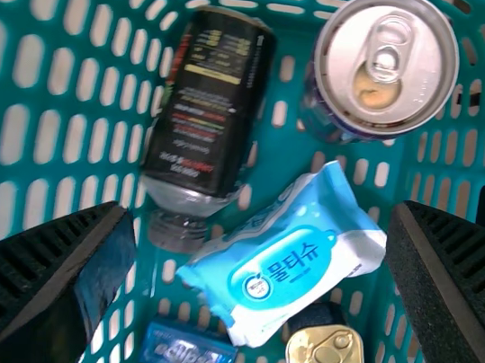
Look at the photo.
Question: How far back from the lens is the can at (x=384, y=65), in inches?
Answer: Its depth is about 5.3 in.

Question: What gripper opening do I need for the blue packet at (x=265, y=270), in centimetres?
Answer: Somewhere near 7.8 cm.

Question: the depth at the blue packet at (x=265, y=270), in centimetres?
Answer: Roughly 24.1 cm.

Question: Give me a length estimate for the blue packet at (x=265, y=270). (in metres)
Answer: Approximately 0.138 m.

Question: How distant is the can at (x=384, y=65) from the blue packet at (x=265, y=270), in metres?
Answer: Around 0.158 m, point to point.

